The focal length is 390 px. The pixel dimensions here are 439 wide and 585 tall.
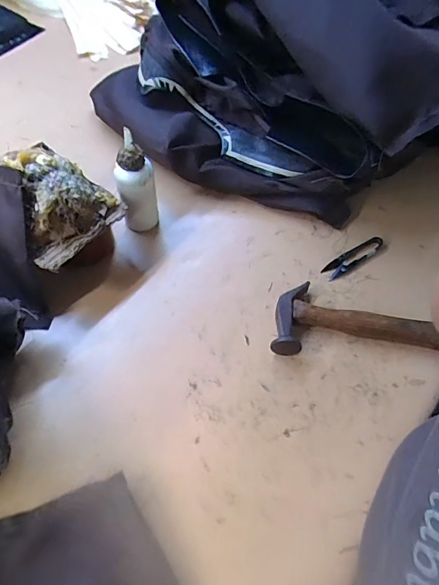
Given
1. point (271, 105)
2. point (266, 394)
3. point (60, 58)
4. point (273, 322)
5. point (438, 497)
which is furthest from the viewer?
point (60, 58)

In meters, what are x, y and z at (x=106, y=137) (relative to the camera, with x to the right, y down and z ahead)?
(-0.173, -0.238, 0.600)

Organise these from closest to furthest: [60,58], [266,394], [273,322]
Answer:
[266,394] < [273,322] < [60,58]

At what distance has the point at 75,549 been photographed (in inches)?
13.26

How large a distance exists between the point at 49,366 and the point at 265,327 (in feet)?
0.81

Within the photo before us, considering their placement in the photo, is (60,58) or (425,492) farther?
(60,58)

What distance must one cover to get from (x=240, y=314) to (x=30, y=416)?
252 millimetres

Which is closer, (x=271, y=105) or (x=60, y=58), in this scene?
(x=271, y=105)

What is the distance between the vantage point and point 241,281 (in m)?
0.50

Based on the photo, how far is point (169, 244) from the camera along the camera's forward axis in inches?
20.53

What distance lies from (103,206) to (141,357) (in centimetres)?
17.6

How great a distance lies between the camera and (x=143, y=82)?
56.5 centimetres

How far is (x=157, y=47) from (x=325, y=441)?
21.81 inches

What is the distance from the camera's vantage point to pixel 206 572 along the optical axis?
34.8 centimetres

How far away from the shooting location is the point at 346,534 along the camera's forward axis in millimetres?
361

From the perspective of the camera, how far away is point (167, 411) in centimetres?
41.5

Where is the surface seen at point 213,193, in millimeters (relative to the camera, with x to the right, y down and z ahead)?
(-8, -141, 557)

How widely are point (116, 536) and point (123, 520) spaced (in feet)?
0.04

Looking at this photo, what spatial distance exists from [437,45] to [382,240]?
9.18 inches

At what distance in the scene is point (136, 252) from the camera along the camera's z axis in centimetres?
51.0

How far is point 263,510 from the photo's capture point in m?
0.37

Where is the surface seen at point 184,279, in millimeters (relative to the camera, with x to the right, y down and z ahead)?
(-45, -17, 500)

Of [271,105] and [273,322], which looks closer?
[273,322]
